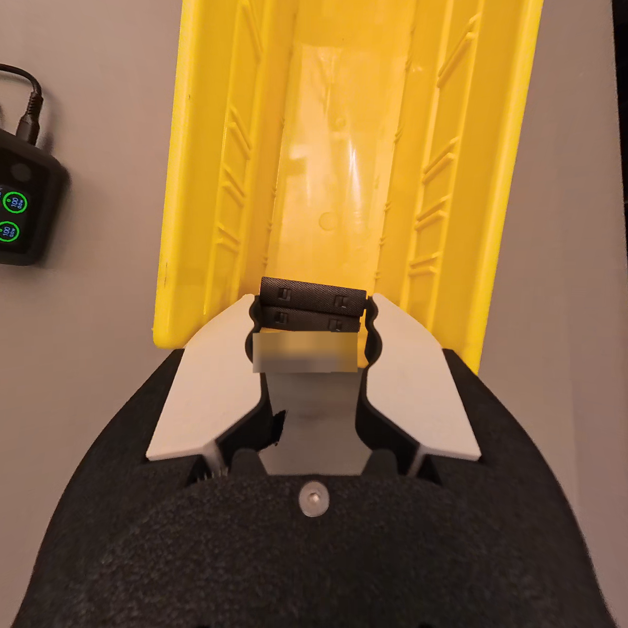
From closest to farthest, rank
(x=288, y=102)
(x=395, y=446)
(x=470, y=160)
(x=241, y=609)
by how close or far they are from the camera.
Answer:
(x=241, y=609) → (x=395, y=446) → (x=470, y=160) → (x=288, y=102)

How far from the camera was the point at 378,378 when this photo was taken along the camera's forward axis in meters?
0.080

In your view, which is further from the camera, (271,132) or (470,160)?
(271,132)

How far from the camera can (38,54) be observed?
0.575 ft

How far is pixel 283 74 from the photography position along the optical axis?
165 mm

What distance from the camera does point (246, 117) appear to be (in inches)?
4.72

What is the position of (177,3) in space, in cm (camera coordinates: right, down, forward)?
(-9.0, -20.5, 17.4)

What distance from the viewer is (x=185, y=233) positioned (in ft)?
0.290

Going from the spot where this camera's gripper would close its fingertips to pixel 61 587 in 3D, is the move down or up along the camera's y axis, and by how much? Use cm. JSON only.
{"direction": "down", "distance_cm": 5.3}

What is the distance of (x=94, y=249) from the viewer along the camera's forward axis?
18.5 centimetres

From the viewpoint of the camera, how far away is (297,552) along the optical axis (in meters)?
0.043

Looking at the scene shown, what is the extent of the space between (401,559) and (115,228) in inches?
9.07

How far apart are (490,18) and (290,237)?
130 mm

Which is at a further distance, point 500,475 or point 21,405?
point 21,405

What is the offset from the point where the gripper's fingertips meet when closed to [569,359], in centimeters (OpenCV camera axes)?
(18.5, 4.2, 4.7)

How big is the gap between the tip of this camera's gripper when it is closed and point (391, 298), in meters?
0.047

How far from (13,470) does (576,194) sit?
0.451 meters

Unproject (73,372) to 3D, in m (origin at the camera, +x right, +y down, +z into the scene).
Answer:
(-0.174, 0.042, 0.190)

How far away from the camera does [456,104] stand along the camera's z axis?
112 millimetres

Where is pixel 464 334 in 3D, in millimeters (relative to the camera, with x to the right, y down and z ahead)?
(53, 7, 93)

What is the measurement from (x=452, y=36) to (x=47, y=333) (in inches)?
11.79

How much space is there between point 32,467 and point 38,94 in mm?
256

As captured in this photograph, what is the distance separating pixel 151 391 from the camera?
0.075 m

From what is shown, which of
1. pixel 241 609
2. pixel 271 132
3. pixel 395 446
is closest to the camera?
pixel 241 609

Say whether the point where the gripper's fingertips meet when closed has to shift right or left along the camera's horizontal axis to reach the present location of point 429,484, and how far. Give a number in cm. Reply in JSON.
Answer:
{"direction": "right", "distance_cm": 2.2}

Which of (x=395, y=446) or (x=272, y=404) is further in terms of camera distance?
(x=272, y=404)

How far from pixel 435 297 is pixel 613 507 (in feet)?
0.809
